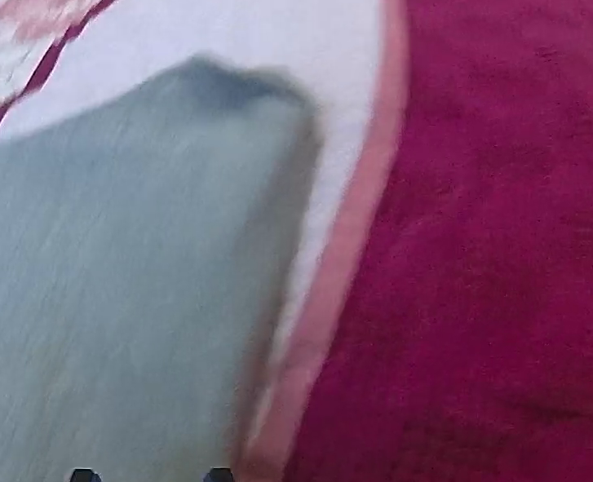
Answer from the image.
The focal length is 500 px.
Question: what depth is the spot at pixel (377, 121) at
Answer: 0.199 m

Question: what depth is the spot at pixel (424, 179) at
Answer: 0.183 m

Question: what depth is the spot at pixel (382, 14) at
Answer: 0.255 m

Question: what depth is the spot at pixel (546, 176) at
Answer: 0.180 m

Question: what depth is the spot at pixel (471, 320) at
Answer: 0.152 m

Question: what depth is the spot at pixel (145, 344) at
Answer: 0.141 m

